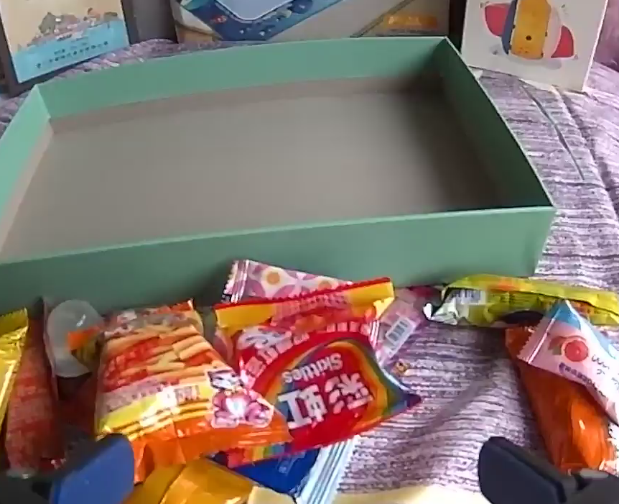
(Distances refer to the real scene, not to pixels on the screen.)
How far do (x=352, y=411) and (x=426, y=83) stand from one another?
35.5 centimetres

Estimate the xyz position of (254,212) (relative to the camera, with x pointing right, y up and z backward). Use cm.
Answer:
(-3.8, 2.8, -36.9)

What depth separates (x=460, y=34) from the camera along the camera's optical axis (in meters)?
0.553

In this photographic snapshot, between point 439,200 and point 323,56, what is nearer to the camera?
point 439,200

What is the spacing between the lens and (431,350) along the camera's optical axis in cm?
28.9

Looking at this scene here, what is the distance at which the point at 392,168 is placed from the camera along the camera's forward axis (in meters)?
0.397

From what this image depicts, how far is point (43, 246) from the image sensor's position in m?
0.360

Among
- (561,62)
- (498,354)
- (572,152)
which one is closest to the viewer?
(498,354)

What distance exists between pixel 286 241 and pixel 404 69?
26.3cm

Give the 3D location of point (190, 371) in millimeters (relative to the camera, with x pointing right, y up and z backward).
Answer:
(-43, -43, -188)

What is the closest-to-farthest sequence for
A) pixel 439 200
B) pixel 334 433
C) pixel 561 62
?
pixel 334 433 → pixel 439 200 → pixel 561 62

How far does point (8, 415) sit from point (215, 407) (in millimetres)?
151

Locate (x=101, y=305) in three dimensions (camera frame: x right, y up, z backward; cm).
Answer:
(-12.6, -3.0, -30.7)

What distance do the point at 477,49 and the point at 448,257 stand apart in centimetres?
30.9

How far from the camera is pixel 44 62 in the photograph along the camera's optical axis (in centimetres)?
54.6

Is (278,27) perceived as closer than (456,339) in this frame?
No

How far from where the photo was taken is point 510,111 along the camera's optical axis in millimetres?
458

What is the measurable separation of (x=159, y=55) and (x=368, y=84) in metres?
0.257

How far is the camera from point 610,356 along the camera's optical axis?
23.8 centimetres

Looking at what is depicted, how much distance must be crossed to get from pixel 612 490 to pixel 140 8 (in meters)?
0.653

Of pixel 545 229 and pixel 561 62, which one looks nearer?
pixel 545 229

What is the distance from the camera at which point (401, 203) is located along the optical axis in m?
0.368

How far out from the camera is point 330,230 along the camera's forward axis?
0.279 m
